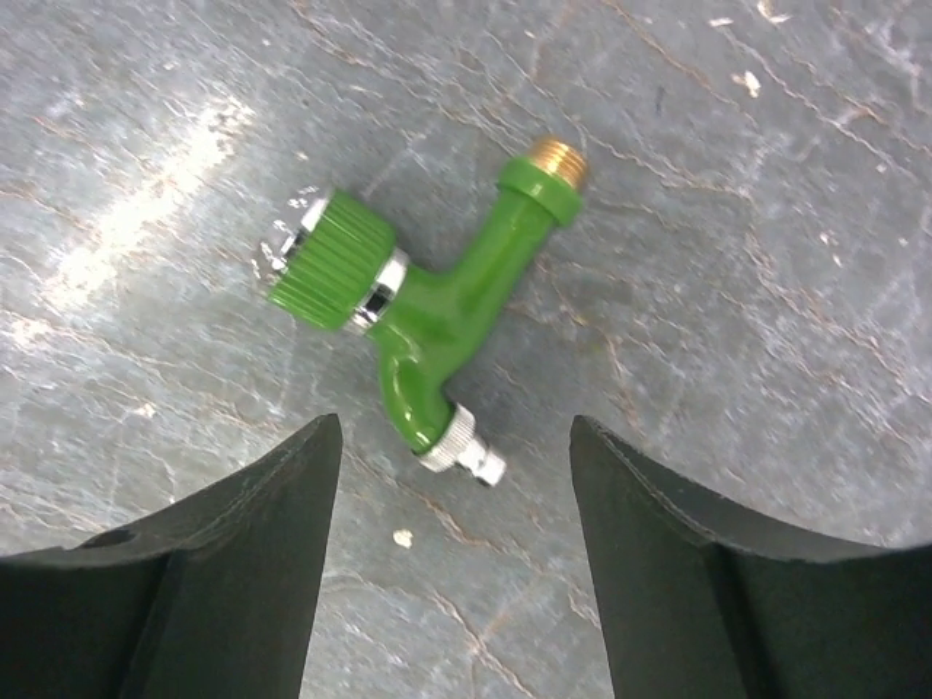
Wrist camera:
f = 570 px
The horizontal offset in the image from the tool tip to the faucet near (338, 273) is 32mm left.
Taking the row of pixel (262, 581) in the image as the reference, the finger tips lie above it.
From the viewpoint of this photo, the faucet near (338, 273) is 156mm away.
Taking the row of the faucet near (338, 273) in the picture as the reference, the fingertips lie below it.
